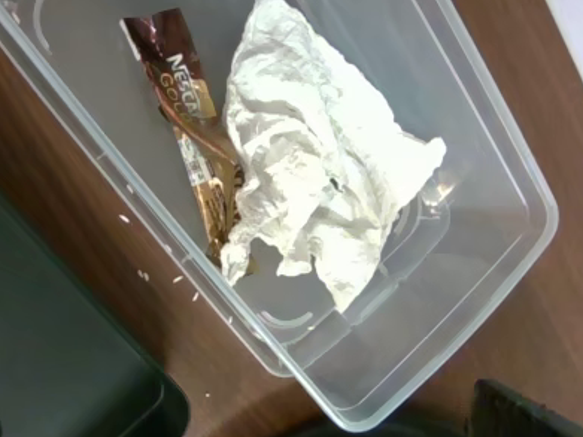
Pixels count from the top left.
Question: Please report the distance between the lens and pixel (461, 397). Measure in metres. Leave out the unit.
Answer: 0.428

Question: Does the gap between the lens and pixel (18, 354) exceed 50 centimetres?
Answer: No.

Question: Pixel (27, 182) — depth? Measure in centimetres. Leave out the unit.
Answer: 27.7

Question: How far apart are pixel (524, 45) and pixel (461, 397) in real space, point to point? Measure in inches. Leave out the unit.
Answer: 11.9

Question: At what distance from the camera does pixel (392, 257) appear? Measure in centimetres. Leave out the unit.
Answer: 38.5

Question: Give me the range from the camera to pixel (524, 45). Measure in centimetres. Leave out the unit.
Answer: 43.5

